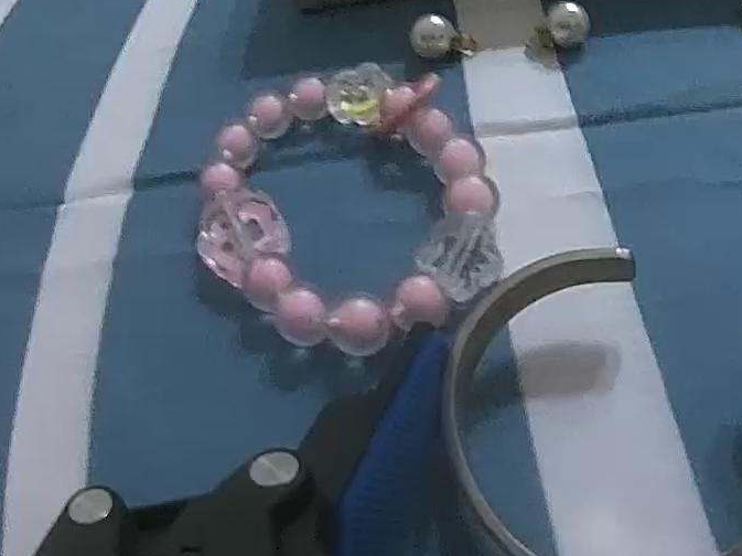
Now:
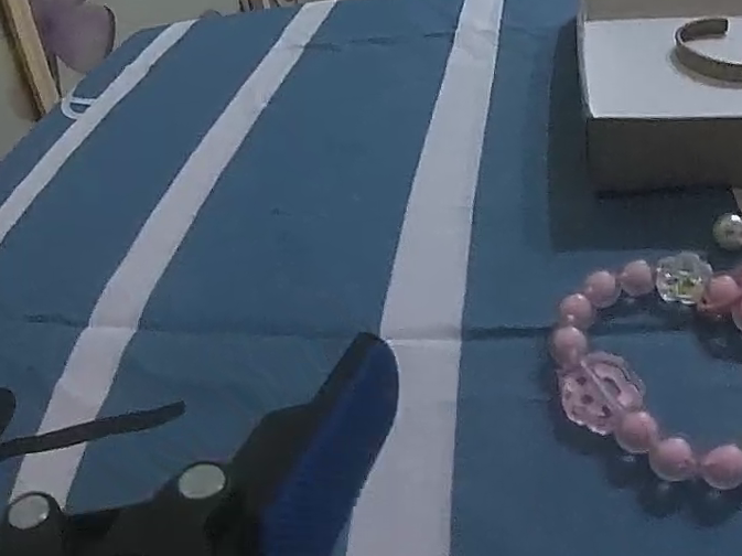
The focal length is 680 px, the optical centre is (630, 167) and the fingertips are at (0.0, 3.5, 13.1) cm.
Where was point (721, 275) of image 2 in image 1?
[401, 86]
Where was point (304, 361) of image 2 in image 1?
[0, 237]
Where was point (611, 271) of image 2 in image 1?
[278, 94]
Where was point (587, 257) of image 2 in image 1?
[271, 82]
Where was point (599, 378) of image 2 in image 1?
[241, 222]
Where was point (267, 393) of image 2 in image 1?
out of view
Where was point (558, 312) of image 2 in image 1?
[215, 148]
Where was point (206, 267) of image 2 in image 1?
out of view
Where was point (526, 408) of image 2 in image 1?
[177, 264]
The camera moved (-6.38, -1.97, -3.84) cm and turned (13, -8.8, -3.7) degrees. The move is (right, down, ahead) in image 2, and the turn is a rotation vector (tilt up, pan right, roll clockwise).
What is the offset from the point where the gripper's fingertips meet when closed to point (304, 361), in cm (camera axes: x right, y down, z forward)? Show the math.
In image 1: (0, 237)
Lens distortion: too large to triangulate
Depth by eye: about 19.6 cm
Right of the camera: about -10.6 cm
Down from the camera: about 6.3 cm
Offset = (right, down, depth) - fingertips = (-10.6, 6.3, 19.6) - (0.0, 3.5, 13.1) = (-10.6, 2.8, 6.5) cm
Between the fingers? no
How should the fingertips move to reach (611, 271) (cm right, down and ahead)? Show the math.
In image 1: (278, 94)
Lens distortion: too large to triangulate
Depth by eye: about 22.2 cm
Right of the camera = (x - centre x) * depth / focal length = (611 - 630) * 22.2 / 680 = -0.6 cm
Down from the camera = (y - centre y) * depth / focal length = (271 - 167) * 22.2 / 680 = 3.4 cm
Offset = (right, down, depth) - fingertips = (-0.6, 3.4, 22.2) - (0.0, 3.5, 13.1) = (-0.6, -0.1, 9.1) cm
Between the fingers? no
